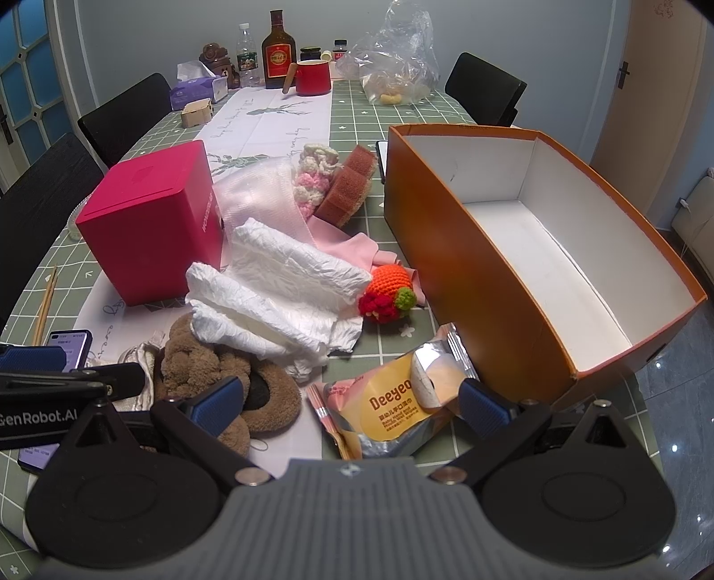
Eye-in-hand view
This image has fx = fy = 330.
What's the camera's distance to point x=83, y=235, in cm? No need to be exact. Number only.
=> 23
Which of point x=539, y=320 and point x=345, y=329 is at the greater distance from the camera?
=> point x=345, y=329
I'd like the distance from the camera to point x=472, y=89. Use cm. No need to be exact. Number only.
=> 72
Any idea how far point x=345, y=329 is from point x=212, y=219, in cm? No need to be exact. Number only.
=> 19
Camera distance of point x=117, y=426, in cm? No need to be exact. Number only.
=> 7
